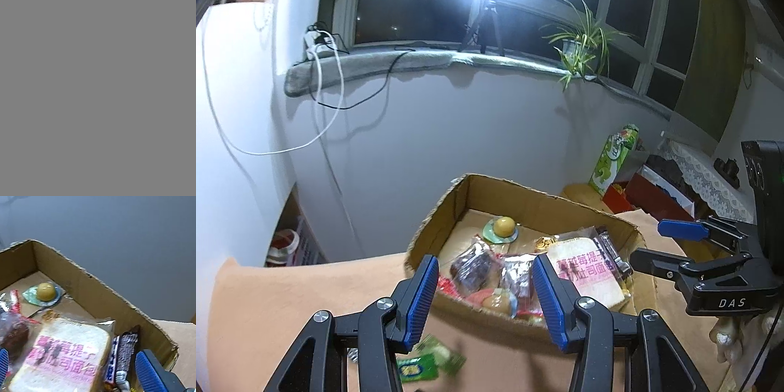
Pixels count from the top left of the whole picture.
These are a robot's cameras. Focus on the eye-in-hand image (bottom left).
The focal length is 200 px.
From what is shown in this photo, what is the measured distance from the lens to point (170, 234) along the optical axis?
1.935 ft

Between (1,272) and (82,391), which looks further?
(1,272)

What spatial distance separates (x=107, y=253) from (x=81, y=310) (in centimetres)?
43.3

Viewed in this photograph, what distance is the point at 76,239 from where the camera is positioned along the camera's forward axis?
65.3 cm

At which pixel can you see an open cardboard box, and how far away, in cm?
(135, 313), 21.4 cm

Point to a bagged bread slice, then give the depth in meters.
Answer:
(65, 366), 0.186 meters

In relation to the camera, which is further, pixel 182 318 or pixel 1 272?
pixel 182 318

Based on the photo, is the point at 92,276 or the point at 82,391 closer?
the point at 82,391

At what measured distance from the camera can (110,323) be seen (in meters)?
0.210

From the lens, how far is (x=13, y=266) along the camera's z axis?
294mm

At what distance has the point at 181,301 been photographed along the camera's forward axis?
79.4 cm

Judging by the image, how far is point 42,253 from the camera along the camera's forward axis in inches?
11.47

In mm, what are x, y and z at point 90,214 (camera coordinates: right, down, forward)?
(-19, -240, 584)

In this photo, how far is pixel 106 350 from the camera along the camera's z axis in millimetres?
198

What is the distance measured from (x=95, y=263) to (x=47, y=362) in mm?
557

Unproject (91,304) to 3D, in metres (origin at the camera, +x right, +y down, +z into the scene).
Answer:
(-0.008, 0.014, 0.265)

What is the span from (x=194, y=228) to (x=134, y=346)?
0.507 metres

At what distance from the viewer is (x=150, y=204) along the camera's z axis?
1.748ft

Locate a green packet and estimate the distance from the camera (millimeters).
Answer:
[44,292], 272 millimeters

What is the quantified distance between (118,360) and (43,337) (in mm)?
82
